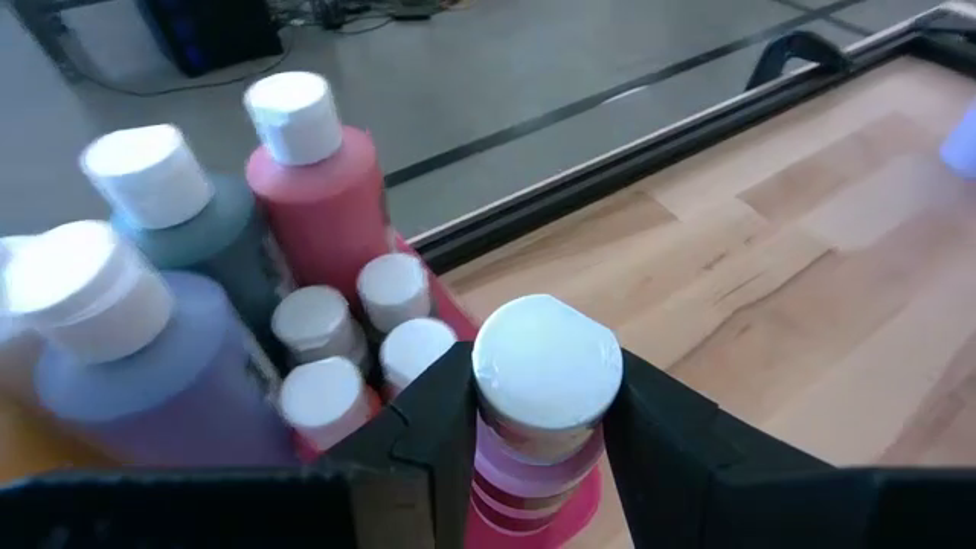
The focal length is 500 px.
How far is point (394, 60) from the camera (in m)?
2.254
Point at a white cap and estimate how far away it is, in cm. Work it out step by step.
Pixel: (141, 166)
Edge pixels: (120, 131), (174, 224)
Size in pixels = sqrt((174 - 120)^2 + (224 - 131)^2) = 108 px
Physical size ≈ 3.2 cm
Depth = focal length * physical size / size in pixels = 500 * 3.2 / 108 = 14.8 cm
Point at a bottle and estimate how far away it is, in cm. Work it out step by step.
Pixel: (313, 166)
Edge pixels: (270, 77), (361, 269)
Size in pixels = sqrt((361 - 270)^2 + (269 - 77)^2) = 212 px
Physical size ≈ 7.8 cm
Depth = focal length * physical size / size in pixels = 500 * 7.8 / 212 = 18.4 cm
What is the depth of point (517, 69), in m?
2.189
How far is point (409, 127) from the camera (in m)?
1.917
